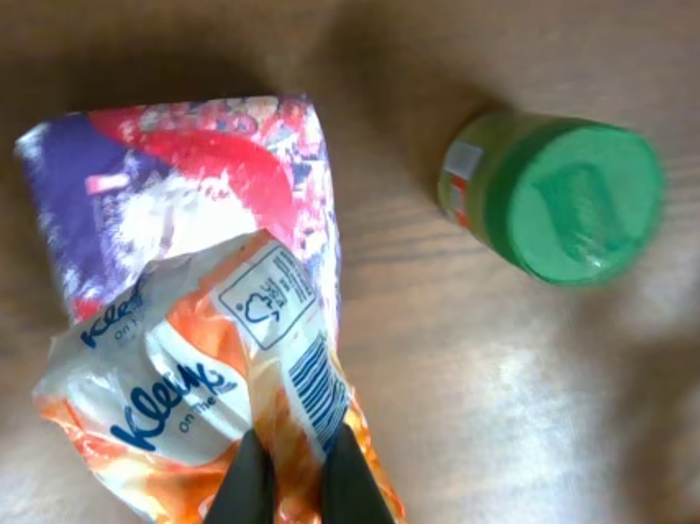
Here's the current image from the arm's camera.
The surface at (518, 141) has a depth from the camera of 22.5 centimeters.
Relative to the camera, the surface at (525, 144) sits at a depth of 22.0 centimeters.
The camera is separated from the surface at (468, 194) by 24.7 centimeters.
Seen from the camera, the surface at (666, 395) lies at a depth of 37.2 centimeters.
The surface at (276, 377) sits 8.2 centimeters from the camera.
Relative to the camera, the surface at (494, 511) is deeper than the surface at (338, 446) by 29.4 centimeters.
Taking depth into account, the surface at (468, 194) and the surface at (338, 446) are 18.1 centimeters apart.
